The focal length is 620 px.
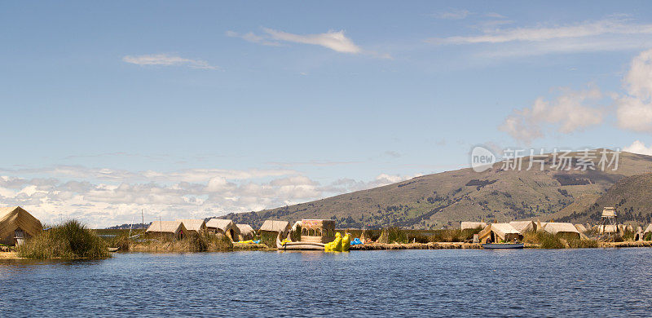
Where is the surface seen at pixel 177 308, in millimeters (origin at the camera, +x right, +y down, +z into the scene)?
(-8790, 8838, 36812)

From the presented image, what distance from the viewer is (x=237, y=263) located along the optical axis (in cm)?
7069

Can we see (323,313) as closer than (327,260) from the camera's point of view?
Yes

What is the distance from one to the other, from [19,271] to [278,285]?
2267 cm

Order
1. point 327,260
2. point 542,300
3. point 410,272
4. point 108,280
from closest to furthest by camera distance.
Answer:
point 542,300
point 108,280
point 410,272
point 327,260

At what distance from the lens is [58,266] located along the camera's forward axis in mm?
58719

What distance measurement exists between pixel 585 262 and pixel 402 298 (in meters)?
43.7

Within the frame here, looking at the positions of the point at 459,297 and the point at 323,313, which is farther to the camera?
the point at 459,297

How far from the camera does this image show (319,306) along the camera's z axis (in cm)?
3834

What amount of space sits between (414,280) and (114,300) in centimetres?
2551

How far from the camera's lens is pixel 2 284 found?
44250 mm

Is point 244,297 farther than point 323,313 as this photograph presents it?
Yes

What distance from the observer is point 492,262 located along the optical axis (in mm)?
77812

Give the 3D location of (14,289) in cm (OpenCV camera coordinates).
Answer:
(-2103, 883, 4203)

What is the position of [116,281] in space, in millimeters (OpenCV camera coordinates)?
(-16518, 9692, 49219)

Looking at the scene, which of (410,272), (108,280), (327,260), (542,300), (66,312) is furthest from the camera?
(327,260)

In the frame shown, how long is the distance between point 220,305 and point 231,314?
3.49 metres

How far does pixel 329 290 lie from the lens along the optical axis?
46.4 metres

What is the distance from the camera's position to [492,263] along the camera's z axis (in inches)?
2945

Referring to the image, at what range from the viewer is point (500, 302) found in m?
40.4

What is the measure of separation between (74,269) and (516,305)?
38.7 meters

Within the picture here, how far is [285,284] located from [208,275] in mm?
9914

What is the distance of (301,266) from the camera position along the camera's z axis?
68.4m
